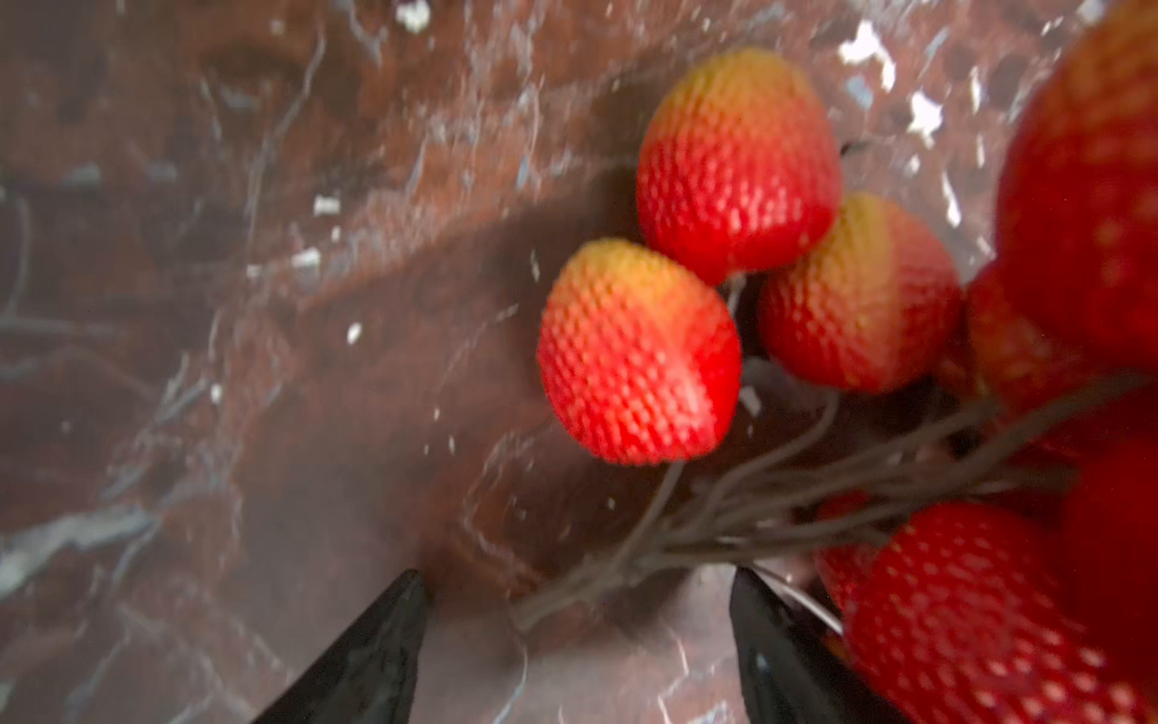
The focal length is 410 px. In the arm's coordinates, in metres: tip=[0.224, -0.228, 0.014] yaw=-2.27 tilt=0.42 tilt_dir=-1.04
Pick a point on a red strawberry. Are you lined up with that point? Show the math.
Red strawberry: at (637, 335)
Spot straight below the gripper: (568, 574)
Gap right in the image ≈ 0.009 m
Gap up in the image ≈ 0.056 m
Image right, in the arm's axes = (cos(yaw), sin(yaw)) = (cos(-2.27), sin(-2.27)) = (-0.644, -0.765)
Image up, in the arm's axes = (-sin(yaw), cos(yaw)) = (0.765, -0.644)
Move = gap right × image right + gap up × image up = 0.009 × (-0.644, -0.765) + 0.056 × (0.765, -0.644) = (0.037, -0.043) m
Target = tip + move = (0.224, -0.228) + (0.037, -0.043) = (0.261, -0.271) m
Length of the move = √(0.037² + (-0.043)²) = 0.057 m
Lined up (within 0.02 m)? 0.057 ≥ 0.02, so no
